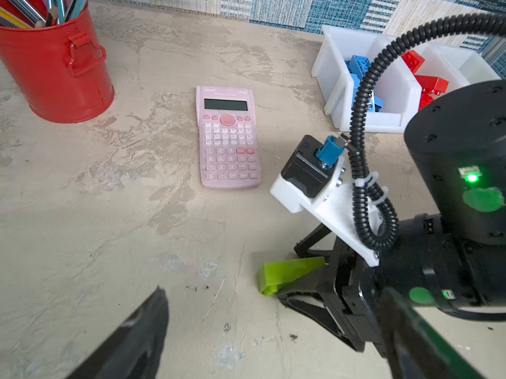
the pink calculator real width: 0.07 m
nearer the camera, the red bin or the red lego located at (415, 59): the red bin
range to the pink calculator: 0.36 m
